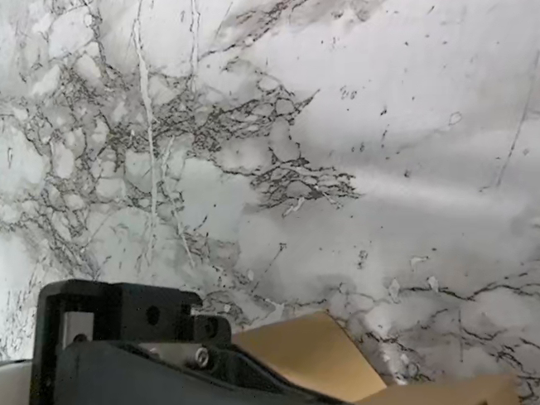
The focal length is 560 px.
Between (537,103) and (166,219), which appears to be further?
(166,219)

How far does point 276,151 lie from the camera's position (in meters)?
0.303

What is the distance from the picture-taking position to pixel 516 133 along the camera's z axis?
221mm

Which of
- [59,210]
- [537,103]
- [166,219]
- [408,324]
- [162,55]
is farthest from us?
[59,210]

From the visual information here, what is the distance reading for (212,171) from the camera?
0.333m

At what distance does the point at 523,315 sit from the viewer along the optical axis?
209 millimetres

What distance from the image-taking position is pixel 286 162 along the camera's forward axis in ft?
0.977

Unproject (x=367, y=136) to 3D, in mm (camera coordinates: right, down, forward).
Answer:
(48, -30, 267)

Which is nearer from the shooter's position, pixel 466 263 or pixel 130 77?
pixel 466 263

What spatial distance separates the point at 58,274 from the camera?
42.4 centimetres

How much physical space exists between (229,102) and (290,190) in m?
0.070

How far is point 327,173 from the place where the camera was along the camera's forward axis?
0.279m

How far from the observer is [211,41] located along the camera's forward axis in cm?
34.8

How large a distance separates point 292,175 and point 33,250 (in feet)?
0.824

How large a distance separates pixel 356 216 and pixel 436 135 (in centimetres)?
5.2

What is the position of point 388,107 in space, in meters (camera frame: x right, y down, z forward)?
(0.057, -0.042, 0.261)

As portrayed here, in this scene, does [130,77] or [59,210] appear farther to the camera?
[59,210]

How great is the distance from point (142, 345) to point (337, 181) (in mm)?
131

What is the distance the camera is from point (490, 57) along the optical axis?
0.231 m

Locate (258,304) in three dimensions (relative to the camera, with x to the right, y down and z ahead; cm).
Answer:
(-0.5, 5.0, 29.7)

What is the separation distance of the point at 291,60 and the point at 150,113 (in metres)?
0.117

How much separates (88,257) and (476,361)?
0.279 metres

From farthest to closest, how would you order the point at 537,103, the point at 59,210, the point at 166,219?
the point at 59,210 > the point at 166,219 > the point at 537,103
